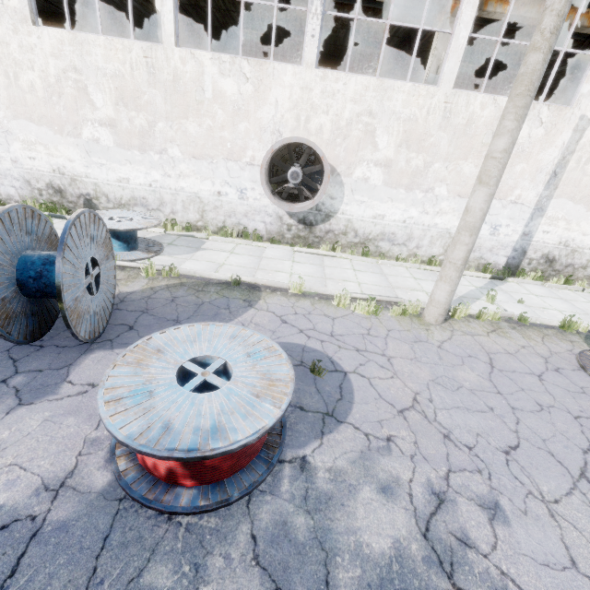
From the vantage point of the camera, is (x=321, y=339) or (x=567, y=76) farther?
(x=567, y=76)

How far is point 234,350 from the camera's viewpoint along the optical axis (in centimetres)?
383

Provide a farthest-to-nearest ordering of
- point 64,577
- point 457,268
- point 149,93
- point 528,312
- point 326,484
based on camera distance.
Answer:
point 149,93 → point 528,312 → point 457,268 → point 326,484 → point 64,577

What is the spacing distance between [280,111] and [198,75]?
2610mm

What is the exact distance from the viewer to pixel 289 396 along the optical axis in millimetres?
3229

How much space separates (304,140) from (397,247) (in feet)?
16.3

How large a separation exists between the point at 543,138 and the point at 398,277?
243 inches

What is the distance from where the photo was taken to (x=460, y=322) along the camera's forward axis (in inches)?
287

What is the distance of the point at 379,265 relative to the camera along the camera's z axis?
407 inches

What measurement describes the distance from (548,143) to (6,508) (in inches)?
556

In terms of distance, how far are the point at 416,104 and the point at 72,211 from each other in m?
11.9

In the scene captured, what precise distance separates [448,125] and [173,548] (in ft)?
37.7

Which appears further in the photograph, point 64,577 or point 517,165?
point 517,165

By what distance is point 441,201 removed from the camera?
10.1 meters

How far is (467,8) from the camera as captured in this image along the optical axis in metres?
7.91

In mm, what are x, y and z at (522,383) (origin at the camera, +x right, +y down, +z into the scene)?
(4192, 1624, 5441)

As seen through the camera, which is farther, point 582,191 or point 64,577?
point 582,191

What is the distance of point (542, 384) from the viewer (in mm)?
5473

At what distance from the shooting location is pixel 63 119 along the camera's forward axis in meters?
9.51

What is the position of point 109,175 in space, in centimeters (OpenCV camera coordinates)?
(-643, -414, 1022)

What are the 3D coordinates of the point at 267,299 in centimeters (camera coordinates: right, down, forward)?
(-65, 10, 704)

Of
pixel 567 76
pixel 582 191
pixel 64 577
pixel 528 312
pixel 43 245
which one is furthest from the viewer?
pixel 567 76

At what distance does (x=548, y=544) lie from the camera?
308cm
